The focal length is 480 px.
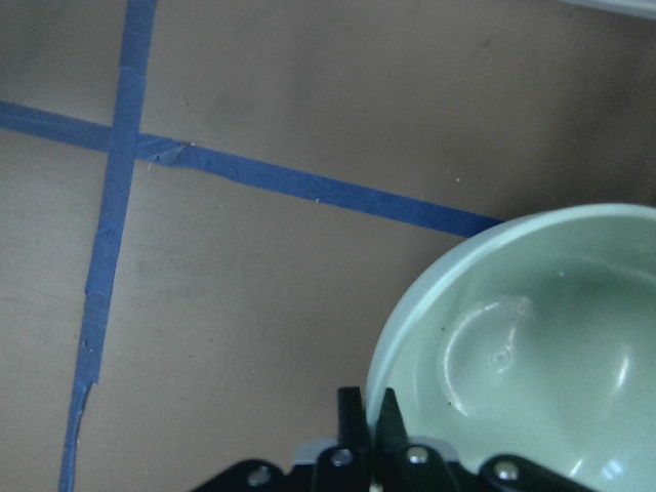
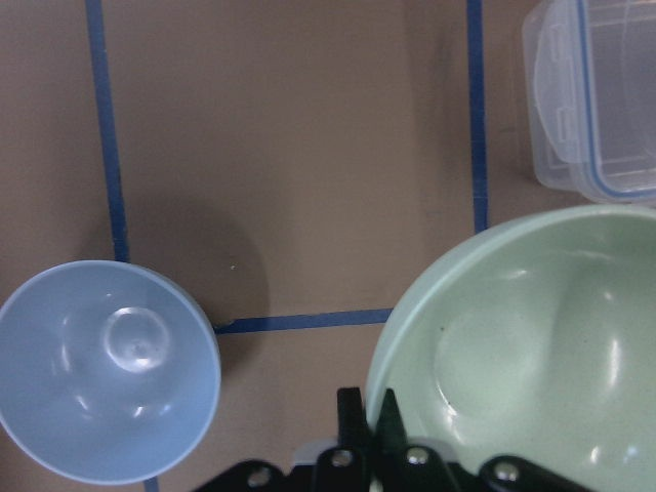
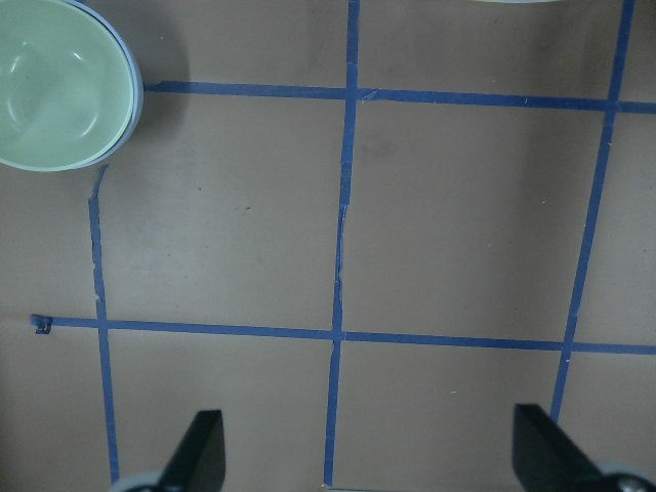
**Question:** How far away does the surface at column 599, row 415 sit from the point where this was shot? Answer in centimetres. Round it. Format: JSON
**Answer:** {"value_cm": 51}

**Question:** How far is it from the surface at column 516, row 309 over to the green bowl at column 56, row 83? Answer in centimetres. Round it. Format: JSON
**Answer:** {"value_cm": 49}

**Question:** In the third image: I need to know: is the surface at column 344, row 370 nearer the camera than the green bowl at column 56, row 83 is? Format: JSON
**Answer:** {"value": false}

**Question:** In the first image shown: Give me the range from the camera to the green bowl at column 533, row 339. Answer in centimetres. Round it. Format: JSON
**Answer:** {"value_cm": 19}

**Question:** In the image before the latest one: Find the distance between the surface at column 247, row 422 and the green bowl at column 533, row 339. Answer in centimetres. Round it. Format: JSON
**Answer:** {"value_cm": 23}

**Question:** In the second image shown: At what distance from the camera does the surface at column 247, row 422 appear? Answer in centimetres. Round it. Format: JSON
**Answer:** {"value_cm": 34}

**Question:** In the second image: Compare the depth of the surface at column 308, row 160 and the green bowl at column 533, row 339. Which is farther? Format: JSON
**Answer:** {"value": "surface at column 308, row 160"}

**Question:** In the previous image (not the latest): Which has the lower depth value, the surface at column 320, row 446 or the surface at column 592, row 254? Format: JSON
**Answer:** {"value": "surface at column 320, row 446"}

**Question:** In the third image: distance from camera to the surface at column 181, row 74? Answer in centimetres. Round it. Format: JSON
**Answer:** {"value_cm": 44}

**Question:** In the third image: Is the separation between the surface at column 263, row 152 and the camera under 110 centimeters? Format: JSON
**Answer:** {"value": true}

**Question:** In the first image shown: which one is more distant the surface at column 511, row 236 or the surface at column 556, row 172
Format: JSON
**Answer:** {"value": "surface at column 556, row 172"}

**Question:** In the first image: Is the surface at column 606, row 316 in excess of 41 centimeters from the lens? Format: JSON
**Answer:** {"value": false}

